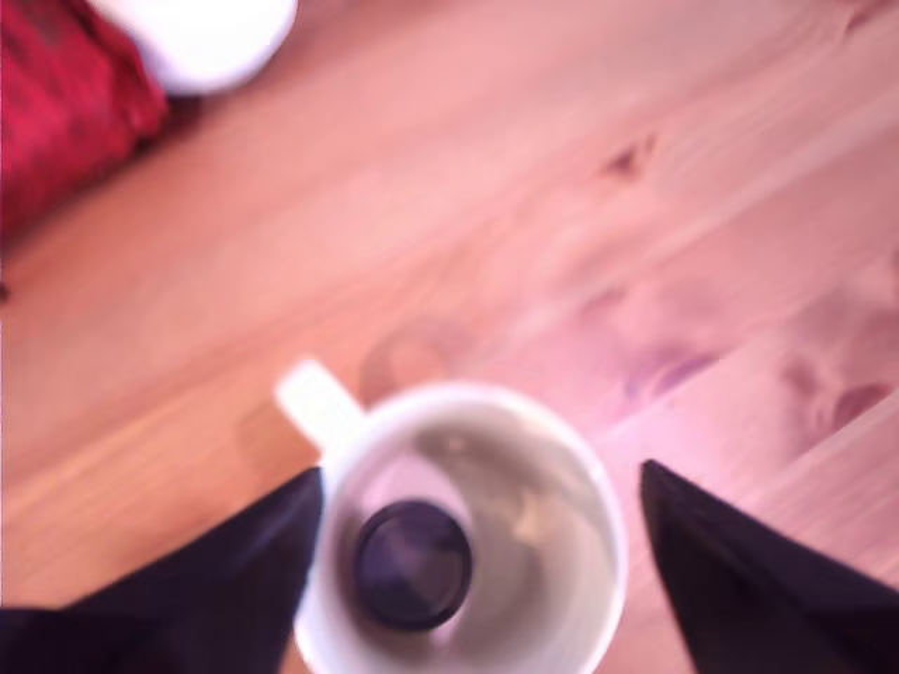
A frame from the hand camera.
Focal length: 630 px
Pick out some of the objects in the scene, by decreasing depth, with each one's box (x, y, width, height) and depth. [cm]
- white round object: [90, 0, 206, 95]; 23.3 cm
- black round object: [354, 500, 119, 130]; 21.7 cm
- red cloth: [0, 0, 167, 236]; 21.1 cm

